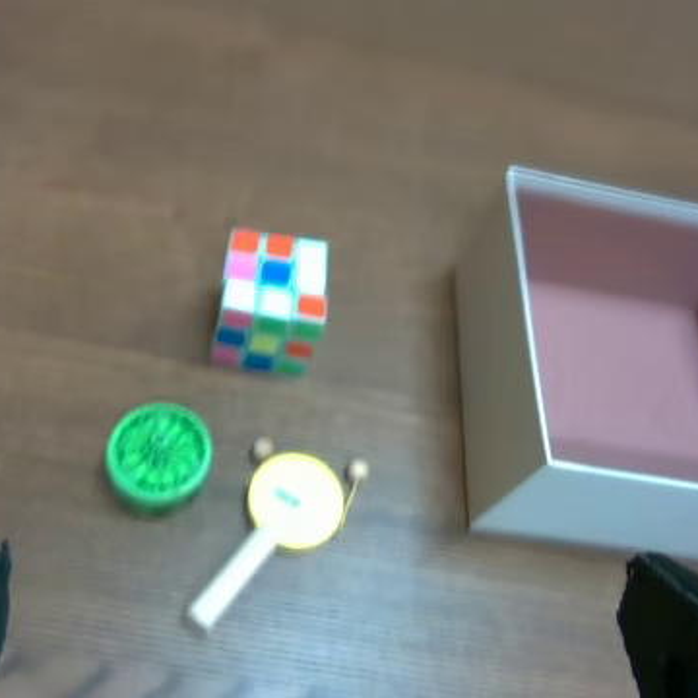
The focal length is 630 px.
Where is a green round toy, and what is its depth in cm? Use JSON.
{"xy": [158, 452], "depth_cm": 31.3}
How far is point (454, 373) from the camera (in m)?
0.401
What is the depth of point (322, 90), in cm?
53.4
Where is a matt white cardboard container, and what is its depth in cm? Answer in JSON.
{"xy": [675, 433], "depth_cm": 40.4}
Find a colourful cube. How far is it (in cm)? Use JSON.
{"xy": [274, 303], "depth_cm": 33.3}
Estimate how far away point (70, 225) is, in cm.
40.8
